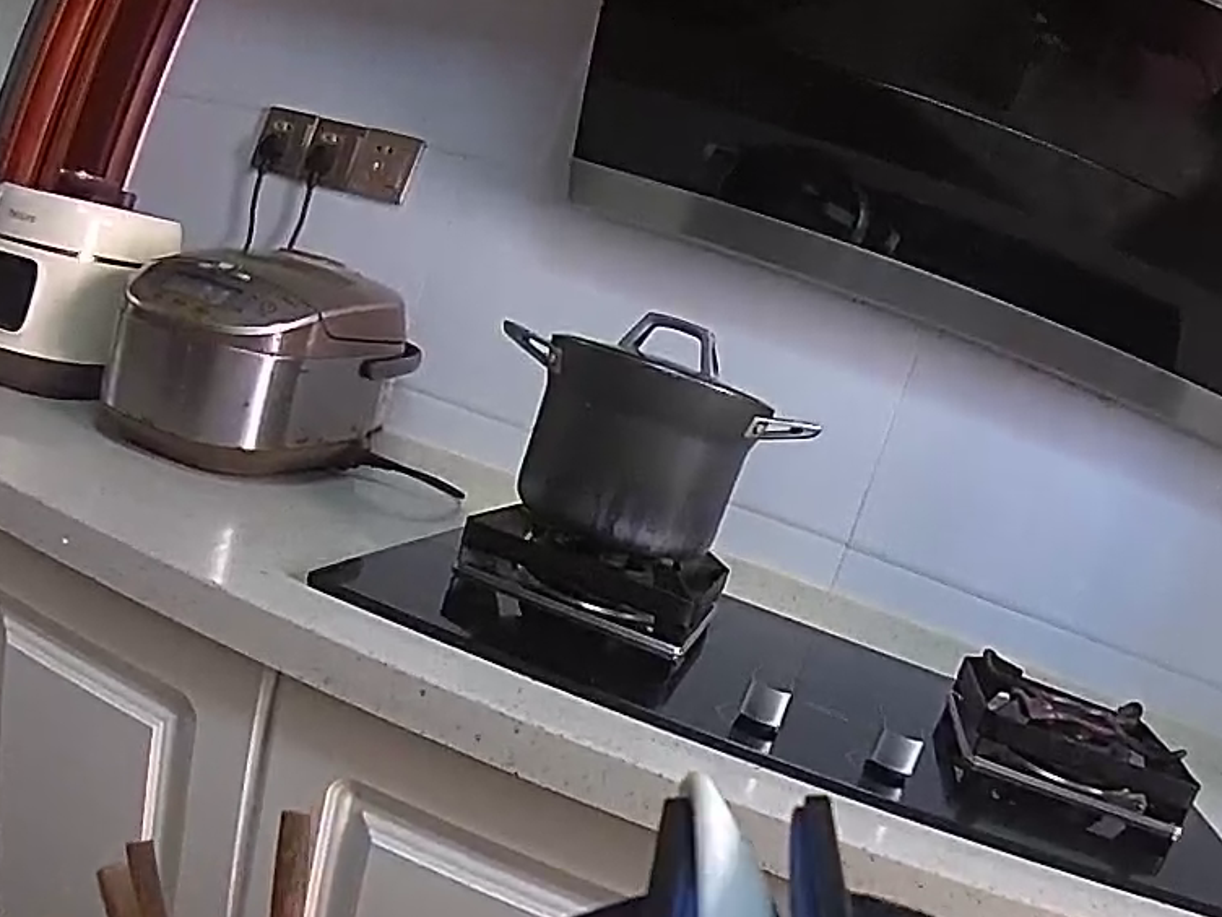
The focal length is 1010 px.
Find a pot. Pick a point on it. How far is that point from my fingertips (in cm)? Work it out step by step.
Where the fingertips would meet: pixel (746, 848), depth ≈ 13.1 cm
Pot: pixel (639, 444), depth ≈ 82.2 cm
Forward = object depth - fingertip depth = 82.2 - 13.1 = 69.1 cm
Right of the fingertips ≈ -9.0 cm
Down from the fingertips ≈ -15.2 cm
Distance = sqrt(forward^2 + right^2 + down^2) = sqrt(69.1^2 + (-9.0)^2 + (-15.2)^2) = 71.3 cm
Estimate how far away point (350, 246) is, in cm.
117.8
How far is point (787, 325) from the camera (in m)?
1.143
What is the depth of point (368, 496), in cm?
98.7
